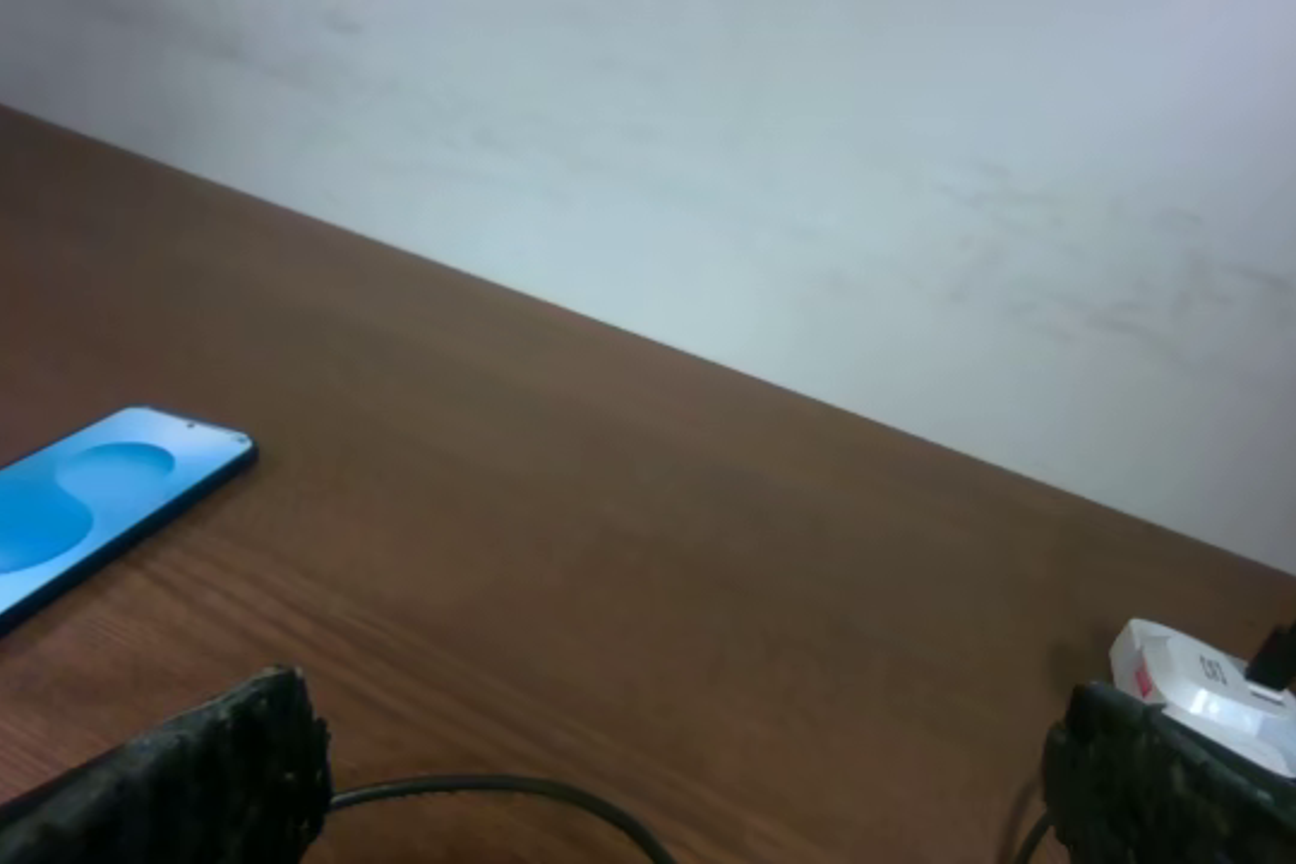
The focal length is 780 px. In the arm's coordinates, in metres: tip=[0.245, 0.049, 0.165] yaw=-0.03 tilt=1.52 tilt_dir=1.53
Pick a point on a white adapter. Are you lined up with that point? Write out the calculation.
White adapter: pixel (1172, 670)
Spot straight below the gripper: below the picture
Gap right in the picture ≈ 0.239 m
Gap up in the picture ≈ 0.182 m
Picture right, in the arm's axes = (cos(yaw), sin(yaw)) = (cos(-0.03), sin(-0.03)) = (1.000, -0.030)
Picture up, in the arm's axes = (-sin(yaw), cos(yaw)) = (0.030, 1.000)
Move = gap right × picture right + gap up × picture up = 0.239 × (1.000, -0.030) + 0.182 × (0.030, 1.000) = (0.244, 0.175) m
New position = tip + move = (0.245, 0.049) + (0.244, 0.175) = (0.489, 0.224) m
Length of the move = √(0.244² + 0.175²) = 0.300 m
Lined up (within 0.02 m)? 0.300 ≥ 0.02, so no
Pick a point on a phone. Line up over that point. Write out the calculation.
Phone: pixel (54, 514)
Spot straight below the gripper: below the picture
Gap right in the picture ≈ -0.239 m
Gap up in the picture ≈ 0.200 m
Picture right, in the arm's axes = (cos(yaw), sin(yaw)) = (cos(-0.03), sin(-0.03)) = (1.000, -0.030)
Picture up, in the arm's axes = (-sin(yaw), cos(yaw)) = (0.030, 1.000)
Move = gap right × picture right + gap up × picture up = -0.239 × (1.000, -0.030) + 0.200 × (0.030, 1.000) = (-0.233, 0.207) m
New position = tip + move = (0.245, 0.049) + (-0.233, 0.207) = (0.012, 0.256) m
Length of the move = √((-0.233)² + 0.207²) = 0.312 m
Lined up before the move (within 0.02 m)? 0.312 ≥ 0.02, so no
